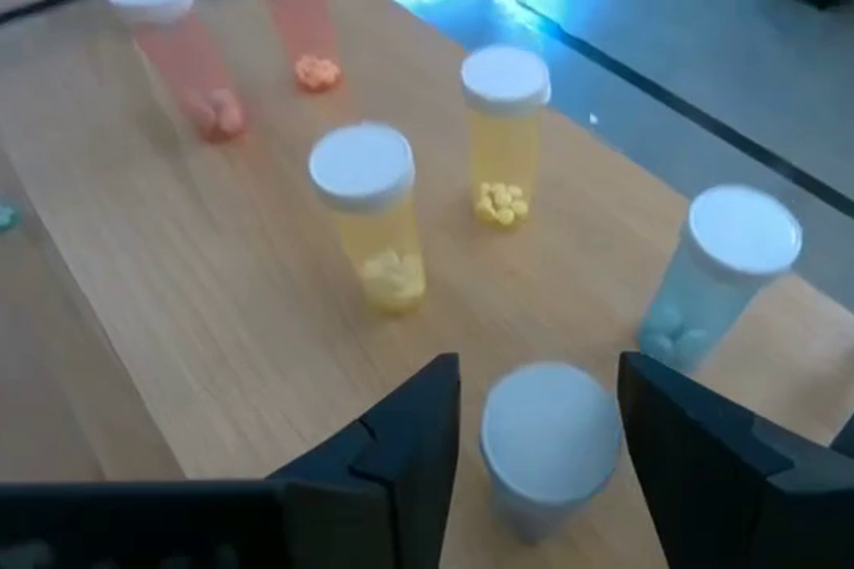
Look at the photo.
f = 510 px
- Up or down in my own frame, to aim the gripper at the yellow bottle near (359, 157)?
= up
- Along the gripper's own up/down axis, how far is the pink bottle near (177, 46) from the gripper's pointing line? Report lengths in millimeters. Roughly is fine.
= up: 72
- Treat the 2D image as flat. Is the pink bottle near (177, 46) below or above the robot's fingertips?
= Above
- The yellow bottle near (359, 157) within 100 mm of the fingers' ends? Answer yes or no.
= Yes
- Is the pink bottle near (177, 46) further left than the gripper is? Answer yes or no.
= Yes
